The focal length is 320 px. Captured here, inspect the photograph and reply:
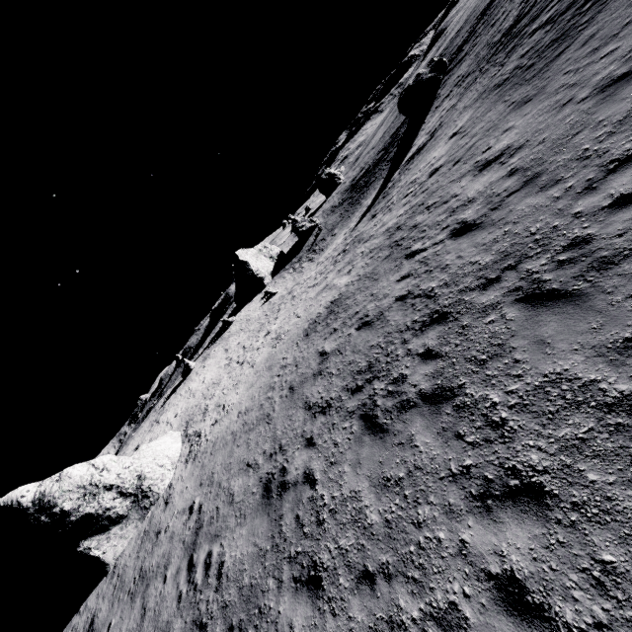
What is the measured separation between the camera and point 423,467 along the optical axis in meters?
5.27

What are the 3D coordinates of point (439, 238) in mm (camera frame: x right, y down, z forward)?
(3885, -2430, 9906)

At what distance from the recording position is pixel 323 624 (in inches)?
198

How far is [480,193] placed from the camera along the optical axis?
372 inches

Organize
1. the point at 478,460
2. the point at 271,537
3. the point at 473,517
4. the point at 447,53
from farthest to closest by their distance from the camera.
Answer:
the point at 447,53 → the point at 271,537 → the point at 478,460 → the point at 473,517

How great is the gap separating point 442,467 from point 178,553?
10833mm

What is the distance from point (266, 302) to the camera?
147 feet

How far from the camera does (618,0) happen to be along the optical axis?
29.6 feet

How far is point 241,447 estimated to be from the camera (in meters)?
12.7

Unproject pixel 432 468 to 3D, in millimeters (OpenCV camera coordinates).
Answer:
(1879, 2471, 5117)

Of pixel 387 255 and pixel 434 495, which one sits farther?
pixel 387 255

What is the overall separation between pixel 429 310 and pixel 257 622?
7.54 metres

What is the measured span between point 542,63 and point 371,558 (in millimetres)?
15911

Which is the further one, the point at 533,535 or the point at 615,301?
the point at 615,301

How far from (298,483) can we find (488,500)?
4997 millimetres

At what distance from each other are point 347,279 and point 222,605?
512 inches

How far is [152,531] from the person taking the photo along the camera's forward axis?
14109 mm

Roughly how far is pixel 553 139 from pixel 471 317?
5252 mm

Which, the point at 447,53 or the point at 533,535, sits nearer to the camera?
the point at 533,535

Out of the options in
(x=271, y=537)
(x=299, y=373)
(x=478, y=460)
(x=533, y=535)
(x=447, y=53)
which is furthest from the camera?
(x=447, y=53)

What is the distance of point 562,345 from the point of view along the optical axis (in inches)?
178

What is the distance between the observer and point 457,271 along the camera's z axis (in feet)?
26.0

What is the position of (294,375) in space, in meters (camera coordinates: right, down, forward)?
(-0.89, 2.50, 13.20)
